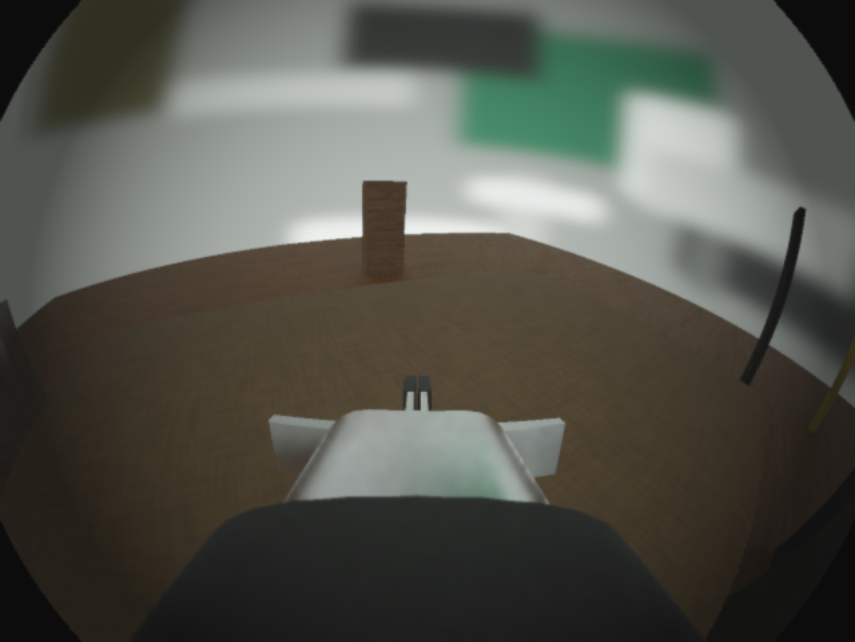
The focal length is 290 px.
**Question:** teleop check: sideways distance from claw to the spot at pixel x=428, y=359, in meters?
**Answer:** Roughly 0.012 m to the right for the spot at pixel x=428, y=359.

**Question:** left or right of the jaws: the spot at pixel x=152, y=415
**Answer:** Hmm, left.

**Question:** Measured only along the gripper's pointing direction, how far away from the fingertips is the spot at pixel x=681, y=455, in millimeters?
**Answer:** The spot at pixel x=681, y=455 is 6 mm ahead.

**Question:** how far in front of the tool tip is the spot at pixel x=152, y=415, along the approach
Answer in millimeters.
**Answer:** The spot at pixel x=152, y=415 is 30 mm ahead.

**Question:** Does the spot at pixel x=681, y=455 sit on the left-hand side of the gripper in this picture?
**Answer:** No

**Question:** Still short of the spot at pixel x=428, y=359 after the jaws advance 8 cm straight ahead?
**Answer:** Yes

